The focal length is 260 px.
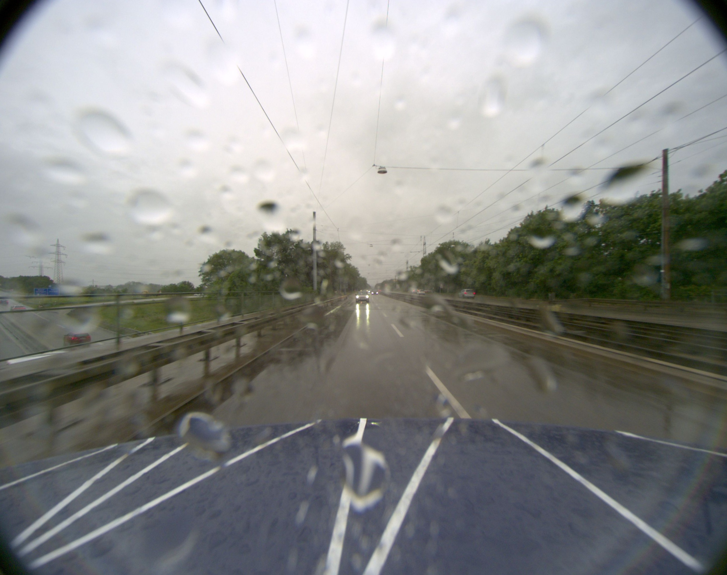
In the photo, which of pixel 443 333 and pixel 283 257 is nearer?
pixel 443 333

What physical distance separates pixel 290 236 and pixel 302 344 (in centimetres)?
3328

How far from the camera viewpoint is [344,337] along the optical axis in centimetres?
892

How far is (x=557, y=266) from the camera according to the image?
28523 millimetres

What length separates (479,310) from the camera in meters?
16.1

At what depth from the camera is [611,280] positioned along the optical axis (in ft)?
79.2

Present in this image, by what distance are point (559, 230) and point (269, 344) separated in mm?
42034

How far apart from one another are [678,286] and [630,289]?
9.63 feet

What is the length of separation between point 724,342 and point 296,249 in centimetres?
3842

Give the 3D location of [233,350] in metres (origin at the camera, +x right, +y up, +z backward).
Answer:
(-3.43, -1.57, -6.65)

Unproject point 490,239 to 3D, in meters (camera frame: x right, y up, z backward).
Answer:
(33.20, 13.34, -67.42)

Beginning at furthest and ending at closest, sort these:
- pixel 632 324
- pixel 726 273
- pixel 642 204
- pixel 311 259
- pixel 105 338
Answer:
pixel 311 259, pixel 642 204, pixel 726 273, pixel 632 324, pixel 105 338

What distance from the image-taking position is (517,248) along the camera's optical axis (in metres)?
39.6

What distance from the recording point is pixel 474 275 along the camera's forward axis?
55.5 metres

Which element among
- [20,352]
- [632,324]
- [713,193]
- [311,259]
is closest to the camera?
[20,352]

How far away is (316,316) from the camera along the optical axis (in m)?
15.0

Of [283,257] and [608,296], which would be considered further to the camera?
[283,257]

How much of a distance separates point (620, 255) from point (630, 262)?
1270 mm

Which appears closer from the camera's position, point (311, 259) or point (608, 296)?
point (608, 296)

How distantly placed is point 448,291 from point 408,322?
6943 centimetres

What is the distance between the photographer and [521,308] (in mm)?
16857

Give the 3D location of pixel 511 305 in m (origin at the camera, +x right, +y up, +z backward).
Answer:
(11.22, -1.13, -19.56)

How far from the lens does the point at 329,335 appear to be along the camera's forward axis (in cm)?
937
